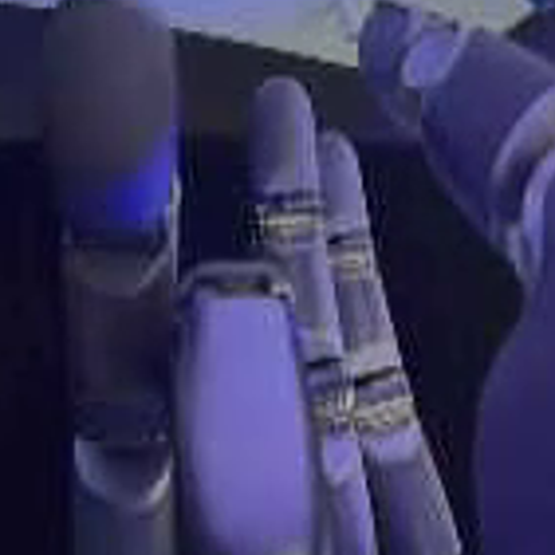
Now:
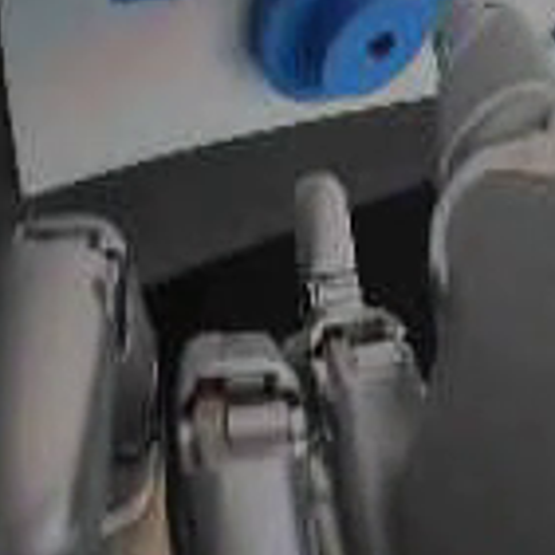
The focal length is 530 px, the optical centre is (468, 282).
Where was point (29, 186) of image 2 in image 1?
out of view
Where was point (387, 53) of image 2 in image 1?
out of view
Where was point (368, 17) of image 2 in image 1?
out of view
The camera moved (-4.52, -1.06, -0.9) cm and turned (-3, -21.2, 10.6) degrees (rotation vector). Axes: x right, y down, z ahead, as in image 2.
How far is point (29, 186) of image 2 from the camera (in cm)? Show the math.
Same point in image 1: out of view, so can't triangulate
Estimated depth ≈ 11.5 cm
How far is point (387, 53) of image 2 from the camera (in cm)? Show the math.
Same point in image 1: out of view, so can't triangulate
Estimated depth ≈ 13.9 cm
